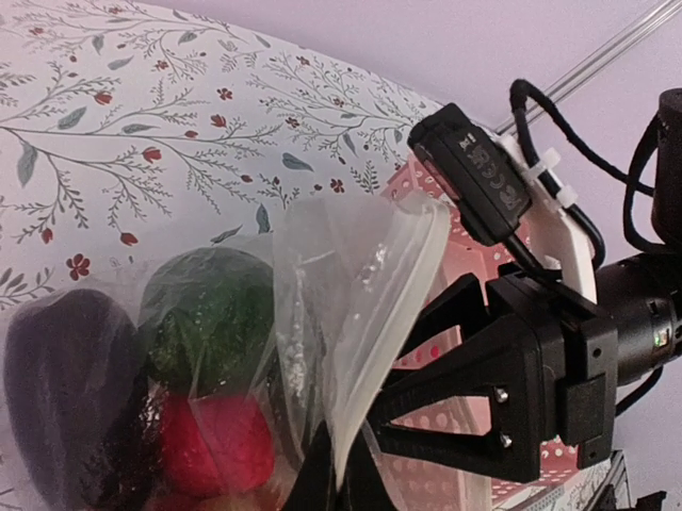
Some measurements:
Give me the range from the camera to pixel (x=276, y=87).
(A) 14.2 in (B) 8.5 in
(A)
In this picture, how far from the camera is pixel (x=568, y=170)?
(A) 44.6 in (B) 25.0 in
(B)
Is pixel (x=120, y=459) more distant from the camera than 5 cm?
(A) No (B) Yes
(B)
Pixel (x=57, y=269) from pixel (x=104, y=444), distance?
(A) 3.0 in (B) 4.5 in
(B)
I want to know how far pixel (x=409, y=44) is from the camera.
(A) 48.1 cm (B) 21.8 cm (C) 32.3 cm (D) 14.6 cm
(A)
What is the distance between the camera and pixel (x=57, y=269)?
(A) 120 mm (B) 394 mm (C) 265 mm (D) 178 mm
(D)
